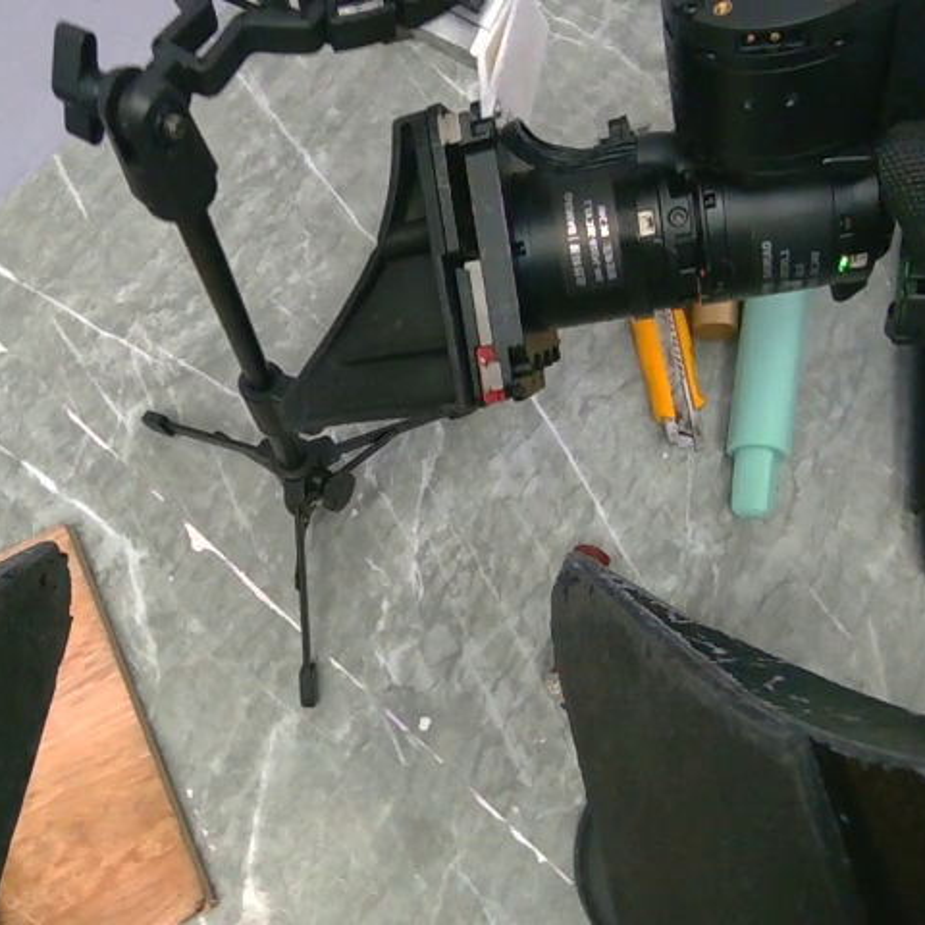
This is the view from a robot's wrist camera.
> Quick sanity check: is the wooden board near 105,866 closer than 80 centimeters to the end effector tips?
Yes.
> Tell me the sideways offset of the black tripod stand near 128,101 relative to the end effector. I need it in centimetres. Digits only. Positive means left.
4.8
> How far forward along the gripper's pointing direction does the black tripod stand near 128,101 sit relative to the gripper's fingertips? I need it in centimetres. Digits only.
11.5
